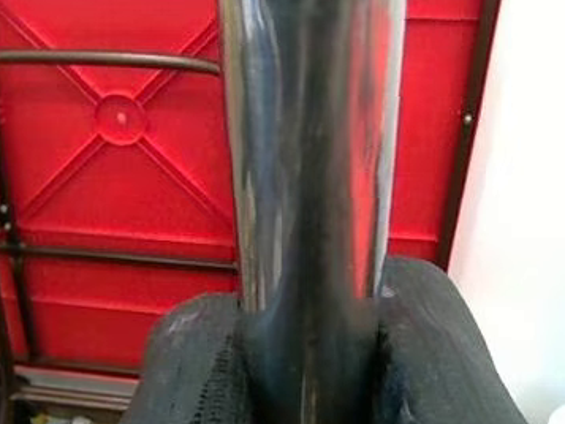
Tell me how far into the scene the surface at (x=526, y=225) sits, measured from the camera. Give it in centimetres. That's 91.8 centimetres.
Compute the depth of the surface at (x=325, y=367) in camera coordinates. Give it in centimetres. Roughly 7.4 centimetres from the viewpoint.
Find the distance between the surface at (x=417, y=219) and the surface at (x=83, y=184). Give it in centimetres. That's roughly 44.4 centimetres.
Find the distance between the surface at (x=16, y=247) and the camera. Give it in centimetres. Somewhere near 90.1 centimetres.
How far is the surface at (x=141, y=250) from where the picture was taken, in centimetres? Approximately 89.7 centimetres.
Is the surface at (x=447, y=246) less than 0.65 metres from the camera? no
